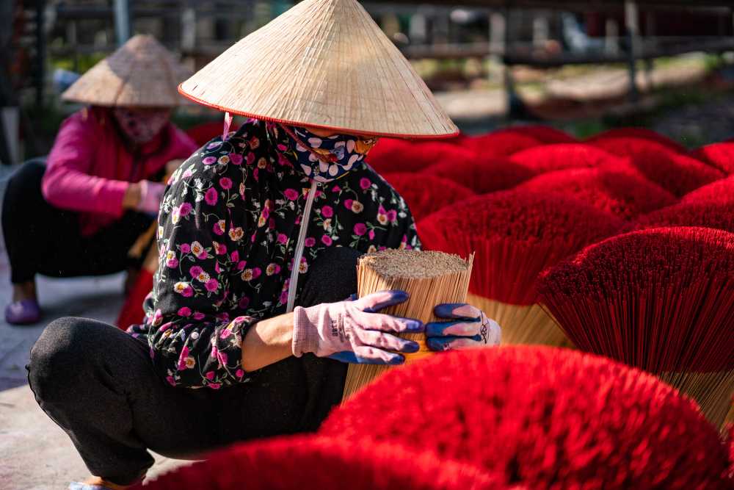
**Jaw opening for the blue rubber glove at pixel [355, 330]? Give it in centimeters. Round it. Answer in JSON.**
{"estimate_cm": 10}

**Looking at the picture, what's the actual width of the red incense bundle at pixel [515, 252]? Give it in centimeters. Round it. Answer in JSON.**
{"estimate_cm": 42}

**The sunlit straw hat at pixel [132, 78]: how long? Give it in centimeters. Round it. Answer in JSON.**
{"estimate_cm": 39}

**Actual length of the blue rubber glove at pixel [355, 330], please. Give it in centimeters. Round it. Answer in JSON.**
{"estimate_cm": 22}

**If you measured straight from the red incense bundle at pixel [515, 252] to the blue rubber glove at pixel [355, 330] with a ruler, what would you get? Give it in centimeters. Round it. Answer in JSON.**
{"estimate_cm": 63}

